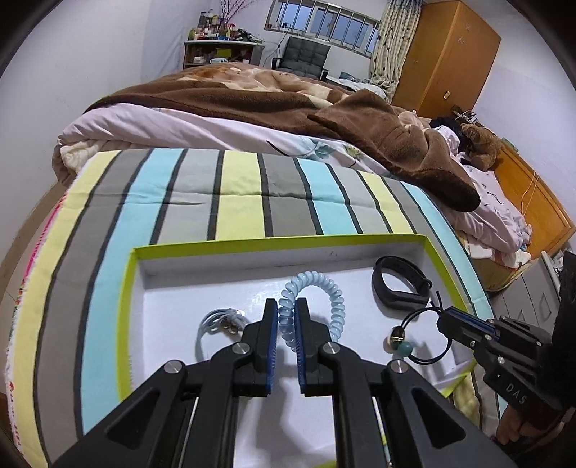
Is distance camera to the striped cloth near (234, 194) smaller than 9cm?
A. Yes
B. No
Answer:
B
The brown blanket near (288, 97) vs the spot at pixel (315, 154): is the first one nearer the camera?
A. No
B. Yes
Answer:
A
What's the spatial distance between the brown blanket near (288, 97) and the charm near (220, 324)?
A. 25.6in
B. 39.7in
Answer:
A
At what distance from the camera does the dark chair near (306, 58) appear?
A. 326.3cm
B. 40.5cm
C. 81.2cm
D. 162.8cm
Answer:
D
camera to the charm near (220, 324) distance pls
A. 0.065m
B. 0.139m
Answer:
B
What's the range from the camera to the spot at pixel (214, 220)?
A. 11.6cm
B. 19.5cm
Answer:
B
